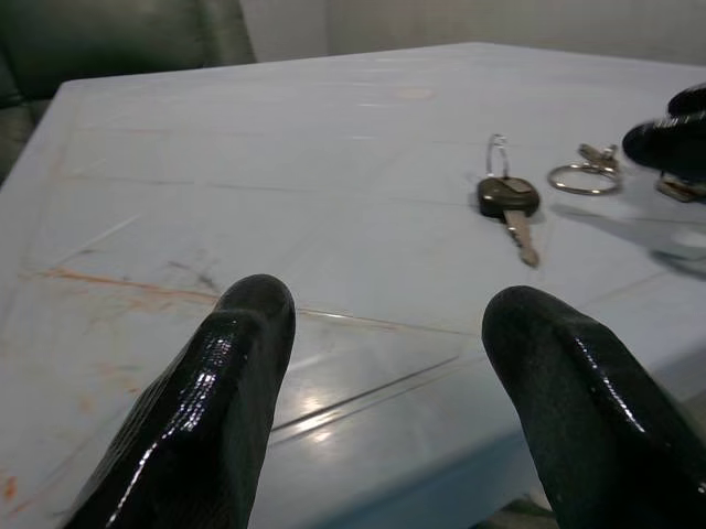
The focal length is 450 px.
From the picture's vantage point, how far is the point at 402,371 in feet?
0.536

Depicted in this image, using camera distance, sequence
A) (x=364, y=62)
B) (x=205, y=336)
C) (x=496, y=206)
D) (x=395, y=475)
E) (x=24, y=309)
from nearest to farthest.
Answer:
(x=205, y=336), (x=395, y=475), (x=24, y=309), (x=496, y=206), (x=364, y=62)

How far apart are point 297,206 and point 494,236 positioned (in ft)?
0.400

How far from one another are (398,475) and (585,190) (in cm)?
22.2

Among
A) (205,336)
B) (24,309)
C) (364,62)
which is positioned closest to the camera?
(205,336)

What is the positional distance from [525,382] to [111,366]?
0.155 meters

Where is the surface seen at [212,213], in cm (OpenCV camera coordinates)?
(-9.2, -3.2, 28.5)

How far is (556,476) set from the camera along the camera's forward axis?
0.075m

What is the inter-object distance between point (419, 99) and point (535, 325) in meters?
0.468

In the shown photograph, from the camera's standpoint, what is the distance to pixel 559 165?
313 millimetres

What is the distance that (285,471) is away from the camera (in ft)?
0.431

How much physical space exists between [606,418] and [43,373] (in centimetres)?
19.1

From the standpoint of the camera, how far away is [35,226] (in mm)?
284

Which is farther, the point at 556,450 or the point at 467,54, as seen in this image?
the point at 467,54

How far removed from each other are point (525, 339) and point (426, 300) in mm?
112

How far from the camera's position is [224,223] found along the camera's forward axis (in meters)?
0.272

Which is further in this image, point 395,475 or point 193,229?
point 193,229

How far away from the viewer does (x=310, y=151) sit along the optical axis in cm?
37.6

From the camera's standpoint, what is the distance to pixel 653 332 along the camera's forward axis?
0.174m

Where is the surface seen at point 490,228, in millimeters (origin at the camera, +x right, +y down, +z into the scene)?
(72, -19, 248)

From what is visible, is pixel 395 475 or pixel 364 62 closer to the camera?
pixel 395 475

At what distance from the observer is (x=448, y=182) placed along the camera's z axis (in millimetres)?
303

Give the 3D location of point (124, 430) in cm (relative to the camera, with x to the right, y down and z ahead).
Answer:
(-3.1, 2.2, 6.0)
